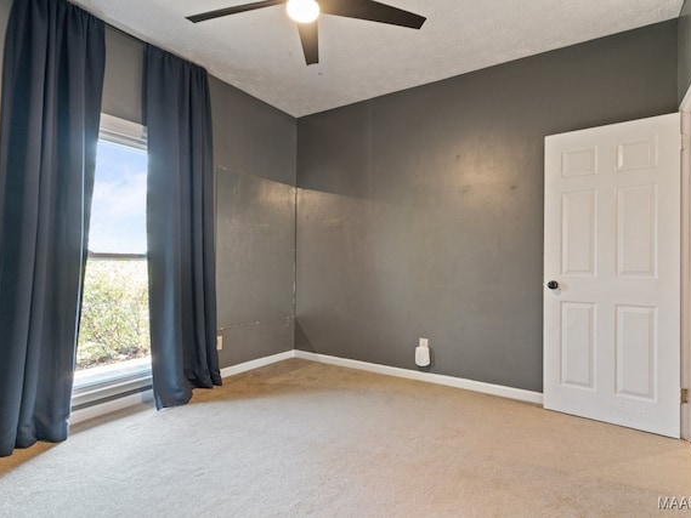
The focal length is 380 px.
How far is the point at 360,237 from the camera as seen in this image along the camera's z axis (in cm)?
399

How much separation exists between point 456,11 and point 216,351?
3215 mm

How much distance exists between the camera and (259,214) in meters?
4.01

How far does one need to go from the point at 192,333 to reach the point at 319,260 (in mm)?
1567

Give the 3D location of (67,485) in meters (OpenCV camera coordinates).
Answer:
(-1.36, 1.11, 1.87)

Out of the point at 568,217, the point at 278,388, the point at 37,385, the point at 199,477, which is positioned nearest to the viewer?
the point at 199,477

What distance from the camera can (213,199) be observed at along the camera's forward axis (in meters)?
3.47

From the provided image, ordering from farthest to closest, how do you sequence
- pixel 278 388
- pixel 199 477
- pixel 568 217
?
pixel 278 388 → pixel 568 217 → pixel 199 477

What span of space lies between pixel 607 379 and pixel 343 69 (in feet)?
10.3

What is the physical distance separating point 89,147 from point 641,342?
390 centimetres

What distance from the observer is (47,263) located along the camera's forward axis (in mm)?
2378

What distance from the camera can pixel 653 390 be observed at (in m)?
2.47

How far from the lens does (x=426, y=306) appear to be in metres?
3.56

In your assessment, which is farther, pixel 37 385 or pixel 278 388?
pixel 278 388

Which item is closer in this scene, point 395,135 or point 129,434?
point 129,434

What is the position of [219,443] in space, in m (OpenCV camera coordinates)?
(-0.76, 1.11, 2.31)

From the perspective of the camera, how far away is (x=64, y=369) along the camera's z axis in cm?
242

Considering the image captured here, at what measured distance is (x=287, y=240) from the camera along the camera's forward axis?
4343 mm

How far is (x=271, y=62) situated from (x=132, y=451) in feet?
9.86

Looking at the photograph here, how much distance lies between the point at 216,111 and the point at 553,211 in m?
3.02

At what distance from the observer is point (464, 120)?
338cm

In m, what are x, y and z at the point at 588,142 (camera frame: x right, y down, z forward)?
(1.74, -0.83, 2.73)

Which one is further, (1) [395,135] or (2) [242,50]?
(1) [395,135]
